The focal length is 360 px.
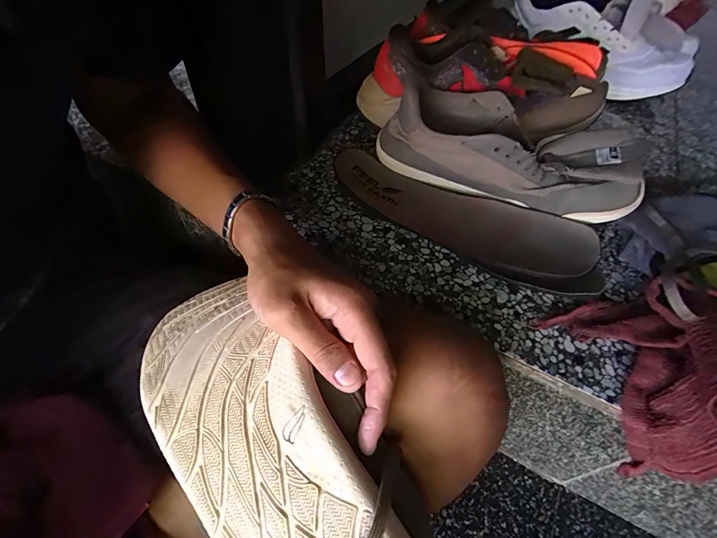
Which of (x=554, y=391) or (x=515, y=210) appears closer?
(x=554, y=391)

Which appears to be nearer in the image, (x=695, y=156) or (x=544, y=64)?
(x=544, y=64)

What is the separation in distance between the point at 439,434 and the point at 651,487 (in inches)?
9.41

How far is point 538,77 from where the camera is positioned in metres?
0.424

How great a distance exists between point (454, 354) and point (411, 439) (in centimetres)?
6.0

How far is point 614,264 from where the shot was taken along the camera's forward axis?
14.14 inches

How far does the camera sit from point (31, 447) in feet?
0.849

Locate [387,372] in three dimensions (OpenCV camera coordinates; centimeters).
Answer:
(1.7, 6.1, 21.3)

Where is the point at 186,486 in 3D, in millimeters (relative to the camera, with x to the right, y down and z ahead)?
(-98, 124, 206)

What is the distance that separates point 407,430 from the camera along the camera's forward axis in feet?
0.740

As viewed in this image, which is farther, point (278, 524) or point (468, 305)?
point (468, 305)

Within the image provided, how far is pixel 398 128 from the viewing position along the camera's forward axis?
1.295 feet

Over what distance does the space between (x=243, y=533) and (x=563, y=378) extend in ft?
0.809

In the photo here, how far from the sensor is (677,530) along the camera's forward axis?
1.109 ft

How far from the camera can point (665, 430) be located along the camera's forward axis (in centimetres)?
25.4

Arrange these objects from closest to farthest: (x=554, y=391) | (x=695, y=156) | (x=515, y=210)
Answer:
(x=554, y=391), (x=515, y=210), (x=695, y=156)

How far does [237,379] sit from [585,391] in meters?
0.258

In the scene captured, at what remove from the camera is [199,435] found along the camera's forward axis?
0.702 ft

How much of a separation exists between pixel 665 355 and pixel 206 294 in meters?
0.361

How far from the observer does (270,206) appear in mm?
283

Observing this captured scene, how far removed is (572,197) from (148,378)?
40.0 cm

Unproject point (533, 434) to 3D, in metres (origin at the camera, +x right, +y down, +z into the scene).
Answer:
(0.171, 0.162, 0.352)

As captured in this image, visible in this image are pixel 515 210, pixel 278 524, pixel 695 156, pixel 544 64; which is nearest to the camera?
pixel 278 524
